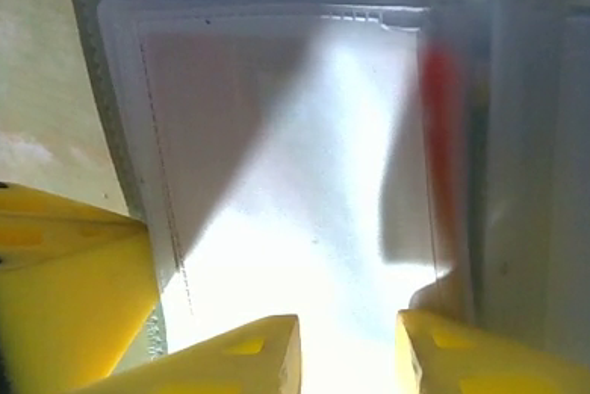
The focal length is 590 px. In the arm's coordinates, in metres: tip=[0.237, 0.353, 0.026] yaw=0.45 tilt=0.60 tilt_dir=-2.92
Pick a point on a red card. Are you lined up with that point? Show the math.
Red card: pixel (437, 140)
Spot straight below the gripper: (378, 310)
Gap right in the image ~ 0.010 m
Gap up in the image ~ 0.033 m
Image right, in the arm's axes = (cos(yaw), sin(yaw)) = (cos(0.45), sin(0.45)) = (0.900, 0.435)
Image up, in the arm's axes = (-sin(yaw), cos(yaw)) = (-0.435, 0.900)
Move = gap right * image right + gap up * image up = 0.010 * (0.900, 0.435) + 0.033 * (-0.435, 0.900) = (-0.005, 0.034) m
Target = tip + move = (0.237, 0.353) + (-0.005, 0.034) = (0.232, 0.387) m
Length of the move = sqrt((-0.005)**2 + 0.034**2) = 0.034 m
Lined up (within 0.02 m)? 0.034 >= 0.02, so no
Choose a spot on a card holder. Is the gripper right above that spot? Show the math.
Card holder: pixel (102, 49)
Spot straight below the gripper: (378, 310)
Gap right in the image ~ -0.065 m
Gap up in the image ~ 0.039 m
Image right, in the arm's axes = (cos(yaw), sin(yaw)) = (cos(0.45), sin(0.45)) = (0.900, 0.435)
Image up, in the arm's axes = (-sin(yaw), cos(yaw)) = (-0.435, 0.900)
Move = gap right * image right + gap up * image up = -0.065 * (0.900, 0.435) + 0.039 * (-0.435, 0.900) = (-0.075, 0.007) m
Target = tip + move = (0.237, 0.353) + (-0.075, 0.007) = (0.162, 0.360) m
Length of the move = sqrt((-0.075)**2 + 0.007**2) = 0.075 m
Lined up (within 0.02 m)? 0.075 >= 0.02, so no
